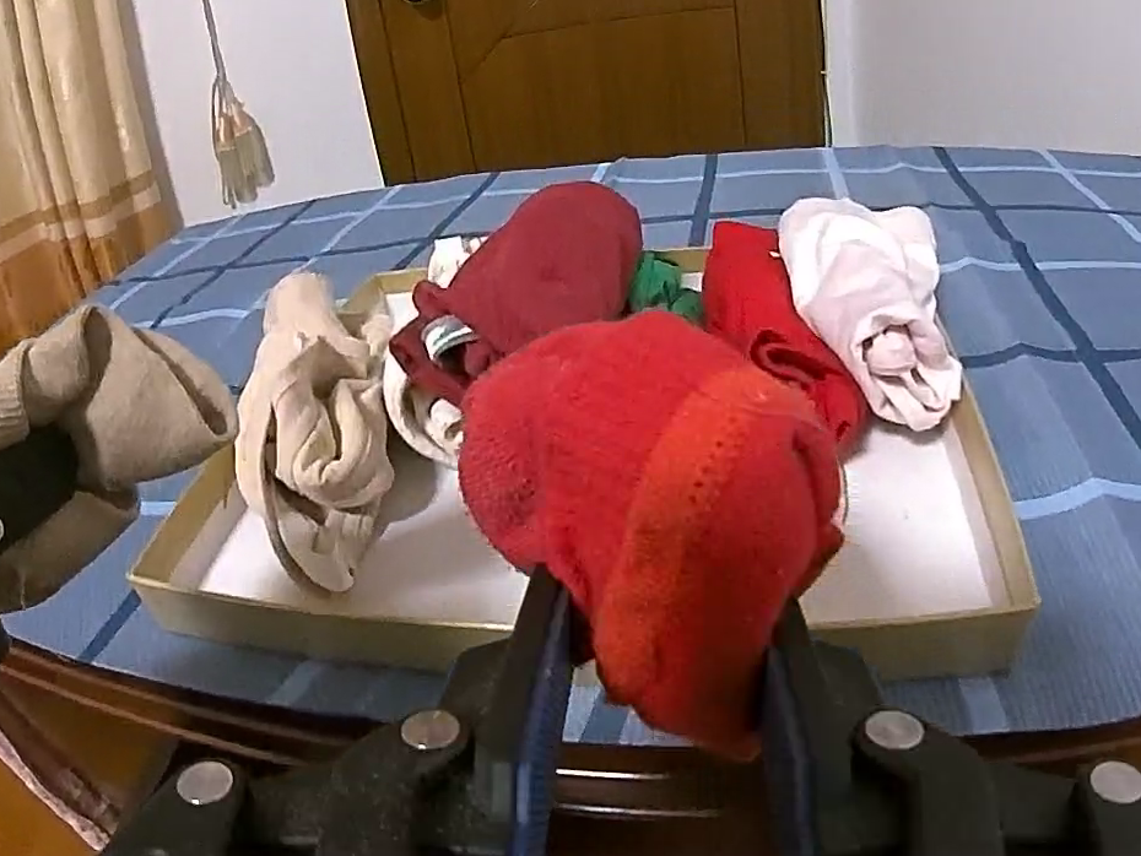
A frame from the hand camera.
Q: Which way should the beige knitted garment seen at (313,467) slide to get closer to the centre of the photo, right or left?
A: Right.
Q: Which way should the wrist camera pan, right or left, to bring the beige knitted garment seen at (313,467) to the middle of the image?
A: Left.
